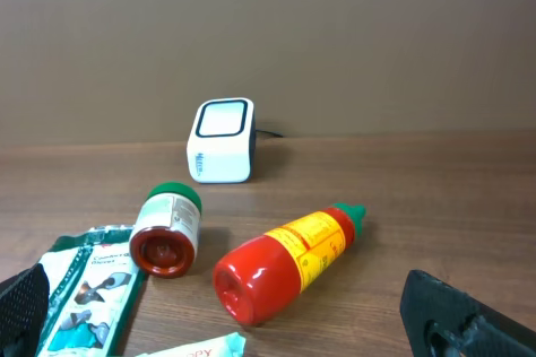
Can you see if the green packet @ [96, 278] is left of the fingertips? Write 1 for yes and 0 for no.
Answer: 1
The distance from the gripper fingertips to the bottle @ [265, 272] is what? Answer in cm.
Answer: 19.3 centimeters
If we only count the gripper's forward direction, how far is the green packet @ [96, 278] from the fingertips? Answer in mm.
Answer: 201 millimeters
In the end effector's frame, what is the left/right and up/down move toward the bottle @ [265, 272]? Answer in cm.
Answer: right: 2.9 centimeters and down: 12.6 centimeters
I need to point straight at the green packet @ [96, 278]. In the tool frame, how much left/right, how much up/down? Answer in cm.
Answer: left: 12.7 centimeters and down: 18.9 centimeters
